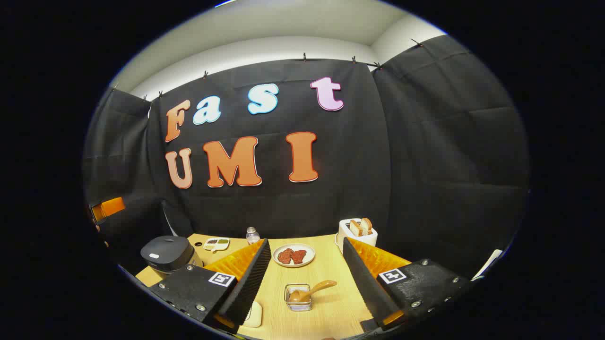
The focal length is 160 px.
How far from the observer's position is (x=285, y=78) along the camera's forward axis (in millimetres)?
748

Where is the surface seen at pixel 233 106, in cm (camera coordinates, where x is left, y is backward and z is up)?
(42.0, -74.6, 45.2)

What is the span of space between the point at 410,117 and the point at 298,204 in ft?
2.817

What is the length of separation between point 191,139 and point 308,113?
756 millimetres

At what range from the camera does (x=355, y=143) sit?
806 mm

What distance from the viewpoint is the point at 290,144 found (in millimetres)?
785

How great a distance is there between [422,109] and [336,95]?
518 millimetres

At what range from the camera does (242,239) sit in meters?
0.774

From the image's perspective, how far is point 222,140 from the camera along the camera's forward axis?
764 millimetres

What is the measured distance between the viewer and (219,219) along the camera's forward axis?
81.5 cm

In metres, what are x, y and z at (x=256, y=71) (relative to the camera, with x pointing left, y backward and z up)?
(0.310, -0.727, 0.745)

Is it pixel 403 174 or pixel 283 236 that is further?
pixel 283 236

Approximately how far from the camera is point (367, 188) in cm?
82.3

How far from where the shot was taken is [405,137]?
0.718m

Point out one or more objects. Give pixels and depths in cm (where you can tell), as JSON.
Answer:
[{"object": "little sauce dish", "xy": [216, 243], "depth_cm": 67.0}, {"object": "white toaster", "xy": [348, 232], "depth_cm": 52.3}, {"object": "dark rice cooker", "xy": [168, 252]}, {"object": "wooden table", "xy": [326, 311]}, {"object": "wooden spoon", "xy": [321, 285]}, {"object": "small bottle", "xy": [253, 234], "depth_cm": 58.2}]

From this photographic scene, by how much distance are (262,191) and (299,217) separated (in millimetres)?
267
